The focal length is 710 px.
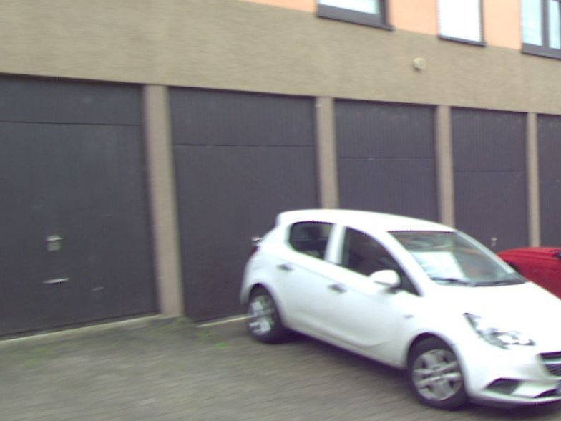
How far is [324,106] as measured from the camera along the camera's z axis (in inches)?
397

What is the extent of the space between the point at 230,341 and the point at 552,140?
28.1 ft

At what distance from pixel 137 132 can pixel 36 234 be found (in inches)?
61.6

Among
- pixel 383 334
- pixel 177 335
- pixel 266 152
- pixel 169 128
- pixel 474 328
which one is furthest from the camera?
pixel 266 152

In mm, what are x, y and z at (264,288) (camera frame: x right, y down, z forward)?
(-163, 815, 7882)

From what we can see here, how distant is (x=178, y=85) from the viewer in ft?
29.3

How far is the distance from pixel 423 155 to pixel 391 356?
5.64m

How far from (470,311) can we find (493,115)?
7.42 metres

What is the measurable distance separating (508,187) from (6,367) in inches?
345

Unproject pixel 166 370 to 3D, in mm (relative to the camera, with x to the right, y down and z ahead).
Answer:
(-1016, 1409, 6698)

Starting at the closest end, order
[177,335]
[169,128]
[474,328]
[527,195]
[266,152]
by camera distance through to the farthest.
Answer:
1. [474,328]
2. [177,335]
3. [169,128]
4. [266,152]
5. [527,195]

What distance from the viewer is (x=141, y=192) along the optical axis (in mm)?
8656

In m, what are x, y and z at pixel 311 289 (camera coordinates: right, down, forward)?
(0.32, 0.76, 7.16)

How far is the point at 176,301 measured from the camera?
8.77m

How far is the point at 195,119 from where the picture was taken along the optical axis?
903 cm

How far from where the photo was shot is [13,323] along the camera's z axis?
7.85 metres

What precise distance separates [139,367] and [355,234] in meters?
2.40

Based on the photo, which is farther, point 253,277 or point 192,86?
point 192,86

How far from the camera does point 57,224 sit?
8117 millimetres

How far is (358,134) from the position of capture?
10.5 m

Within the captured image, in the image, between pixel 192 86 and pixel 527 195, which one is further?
pixel 527 195

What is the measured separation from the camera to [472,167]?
1200cm

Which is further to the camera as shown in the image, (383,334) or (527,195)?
(527,195)
